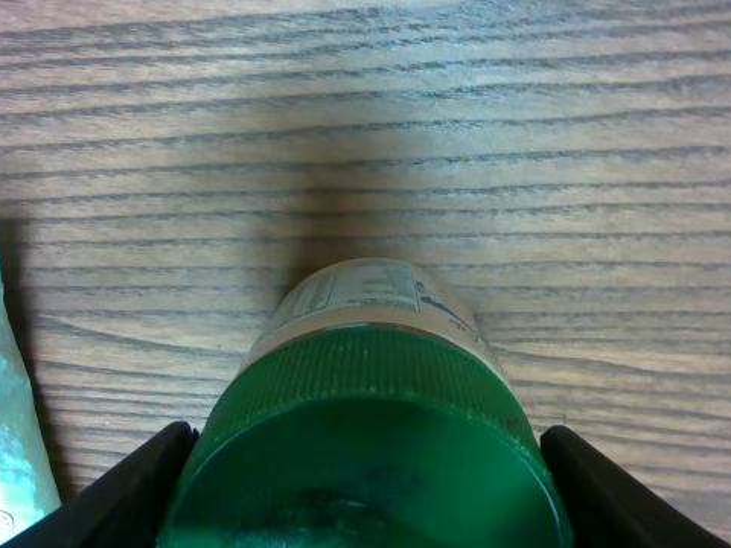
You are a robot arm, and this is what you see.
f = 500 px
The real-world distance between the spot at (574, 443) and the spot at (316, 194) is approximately 0.097 meters.
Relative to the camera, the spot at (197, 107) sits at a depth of 0.142 meters.
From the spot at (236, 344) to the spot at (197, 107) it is 0.072 meters.
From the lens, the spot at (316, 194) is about 0.147 meters away.
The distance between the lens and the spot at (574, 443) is 0.083 meters.
